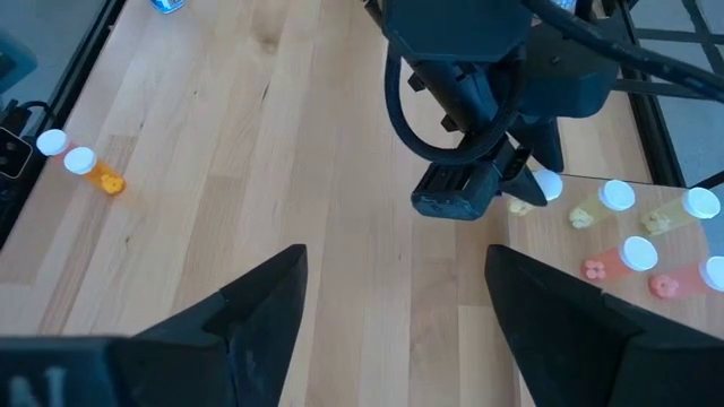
How far is the orange white-capped bottle at <82, 162> displaced sideways from the gripper fingers?
A. 279 mm right
B. 279 mm left

B. 279 mm left

Relative to my gripper, is the pink bottle at <697, 278> on the left or the right?
A. right
B. left

A. right

How far should the end effector advance along its axis to be level with the orange white-capped bottle at <82, 162>?
A. 500 mm
B. 2067 mm
C. 246 mm
D. 1016 mm

C. 246 mm

